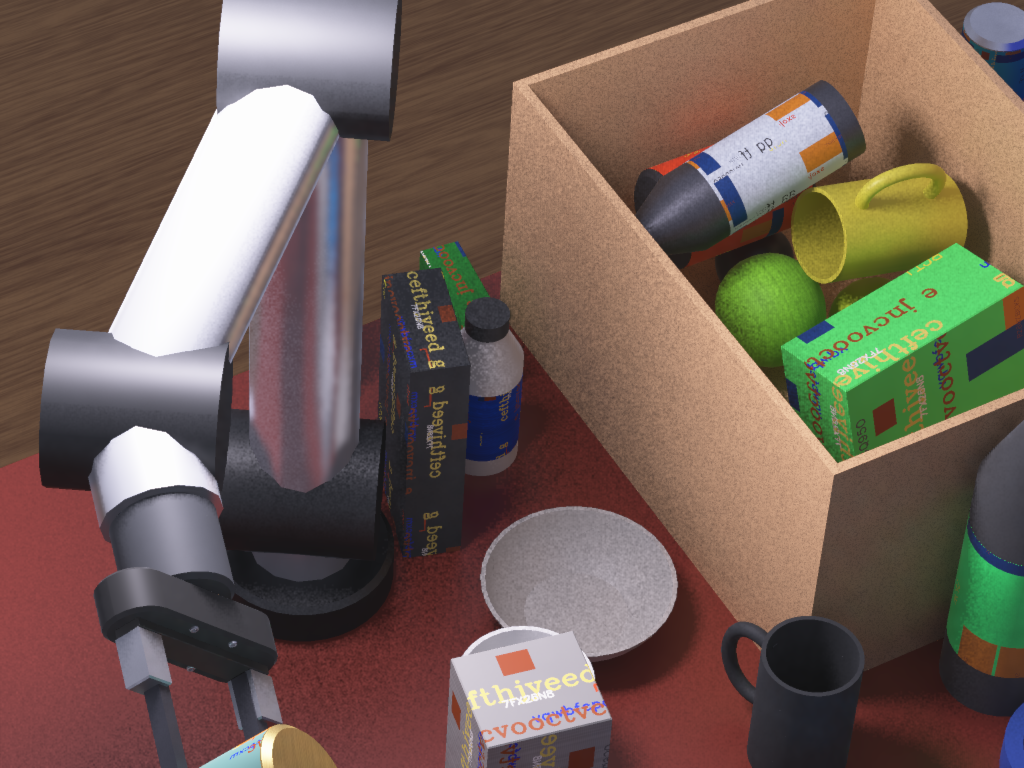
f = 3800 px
How much is the distance from pixel x=297, y=573 to the bottle at pixel x=492, y=387? Measure in metres. Just the number.
Answer: 0.19
Let me check the distance from the mug at pixel x=877, y=223 to the box at pixel x=423, y=411. Measure in metres. Just the number.
Answer: 0.36
I'm wondering how far pixel x=991, y=333 is from pixel x=498, y=1. Measure in metres. Just the number.
Answer: 1.52
